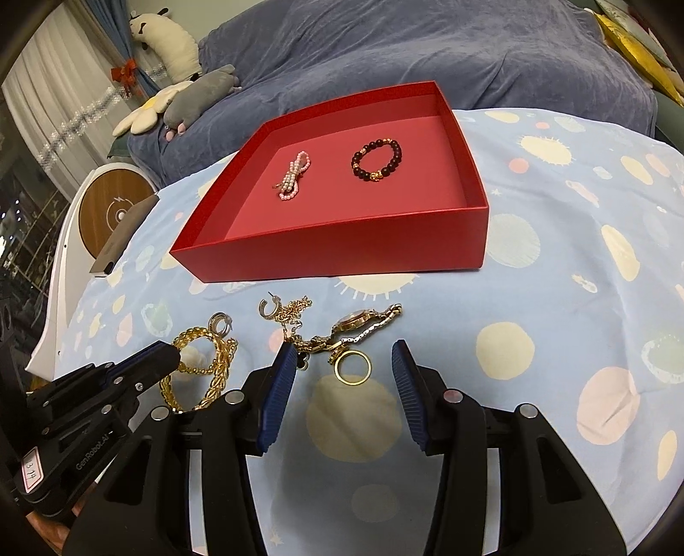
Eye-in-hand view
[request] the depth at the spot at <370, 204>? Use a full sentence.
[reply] From the viewpoint of this photo, the spot at <370, 204> is 8.4 in away.
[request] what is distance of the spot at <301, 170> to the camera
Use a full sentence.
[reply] The distance from the camera to the spot at <301, 170> is 10.8 in.
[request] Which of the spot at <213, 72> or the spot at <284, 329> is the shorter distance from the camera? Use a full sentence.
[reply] Between the spot at <213, 72> and the spot at <284, 329>, the one closer to the camera is the spot at <284, 329>.
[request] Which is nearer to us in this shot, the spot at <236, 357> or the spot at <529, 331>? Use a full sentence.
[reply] From the camera's viewpoint, the closer of the spot at <236, 357> and the spot at <529, 331> is the spot at <529, 331>.
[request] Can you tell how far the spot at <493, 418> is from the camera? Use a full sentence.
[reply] The depth of the spot at <493, 418> is 2.6 in.
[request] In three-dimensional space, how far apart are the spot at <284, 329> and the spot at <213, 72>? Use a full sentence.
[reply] The spot at <284, 329> and the spot at <213, 72> sit about 55.4 in from each other.
